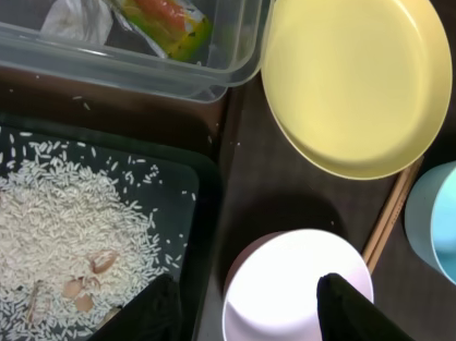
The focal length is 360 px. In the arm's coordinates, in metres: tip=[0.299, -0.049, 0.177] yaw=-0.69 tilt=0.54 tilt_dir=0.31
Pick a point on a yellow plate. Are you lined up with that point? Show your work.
Yellow plate: pixel (358, 61)
Going straight down, the gripper lands at: (168, 209)
Gap right in the image ≈ 0.163 m
Gap up in the image ≈ 0.128 m
Image right, in the arm's axes = (cos(yaw), sin(yaw)) = (cos(-0.69), sin(-0.69)) = (0.771, -0.637)
Image up, in the arm's axes = (-sin(yaw), cos(yaw)) = (0.637, 0.771)
Move = gap right * image right + gap up * image up = 0.163 * (0.771, -0.637) + 0.128 * (0.637, 0.771) = (0.207, -0.005) m
New position = tip + move = (0.299, -0.049) + (0.207, -0.005) = (0.506, -0.054) m
Distance to move = sqrt(0.207^2 + (-0.005)^2) = 0.207 m
Lined up (within 0.02 m)? 0.207 >= 0.02, so no
